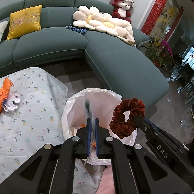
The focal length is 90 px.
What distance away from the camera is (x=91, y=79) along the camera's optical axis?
40.36 inches

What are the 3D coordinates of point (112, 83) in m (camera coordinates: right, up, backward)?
(0.105, 0.086, -0.593)

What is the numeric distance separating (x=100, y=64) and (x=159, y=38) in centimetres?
222.0

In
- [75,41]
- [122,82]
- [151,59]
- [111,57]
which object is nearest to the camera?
[122,82]

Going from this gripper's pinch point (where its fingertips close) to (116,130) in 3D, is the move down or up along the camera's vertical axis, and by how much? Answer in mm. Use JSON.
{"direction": "down", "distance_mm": 32}

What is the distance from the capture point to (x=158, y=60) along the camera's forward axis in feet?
4.499

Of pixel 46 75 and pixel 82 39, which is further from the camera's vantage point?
pixel 82 39

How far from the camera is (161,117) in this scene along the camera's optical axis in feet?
3.510

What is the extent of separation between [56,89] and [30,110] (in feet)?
0.645

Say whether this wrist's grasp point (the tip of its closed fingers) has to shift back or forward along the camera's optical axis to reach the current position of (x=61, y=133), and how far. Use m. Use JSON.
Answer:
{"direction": "forward", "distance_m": 0.108}

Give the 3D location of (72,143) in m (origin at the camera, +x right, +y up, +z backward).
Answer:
(-0.021, -0.041, -0.073)

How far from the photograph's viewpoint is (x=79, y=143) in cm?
7.7

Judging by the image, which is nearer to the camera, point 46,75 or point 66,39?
point 46,75

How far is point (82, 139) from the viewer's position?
0.082 m

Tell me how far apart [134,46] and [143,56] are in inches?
7.32

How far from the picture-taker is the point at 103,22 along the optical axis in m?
0.977

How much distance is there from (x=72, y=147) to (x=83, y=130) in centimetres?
2.7

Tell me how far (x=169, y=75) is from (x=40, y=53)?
3604mm

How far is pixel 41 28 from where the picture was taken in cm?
71.4

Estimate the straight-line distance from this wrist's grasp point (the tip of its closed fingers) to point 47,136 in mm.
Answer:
181

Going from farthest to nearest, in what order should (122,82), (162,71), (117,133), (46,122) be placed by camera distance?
(162,71) → (122,82) → (46,122) → (117,133)

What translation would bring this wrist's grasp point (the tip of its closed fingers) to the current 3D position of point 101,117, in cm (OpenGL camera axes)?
(3.1, -6.5, -31.6)

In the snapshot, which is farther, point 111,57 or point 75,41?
point 75,41

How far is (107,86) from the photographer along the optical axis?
0.641 m

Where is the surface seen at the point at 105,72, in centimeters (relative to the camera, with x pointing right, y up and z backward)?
(6.1, 17.3, -62.8)

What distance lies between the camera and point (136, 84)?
577 mm

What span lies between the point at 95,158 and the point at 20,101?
300 millimetres
